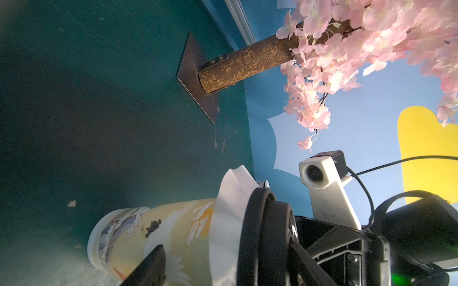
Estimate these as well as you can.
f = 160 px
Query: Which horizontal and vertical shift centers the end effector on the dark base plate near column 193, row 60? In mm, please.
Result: 71 millimetres left and 94 millimetres up, then it's aligned.
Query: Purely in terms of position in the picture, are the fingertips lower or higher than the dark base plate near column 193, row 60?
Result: The fingertips are lower in the picture.
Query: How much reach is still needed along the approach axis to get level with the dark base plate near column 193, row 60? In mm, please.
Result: It's 322 millimetres.
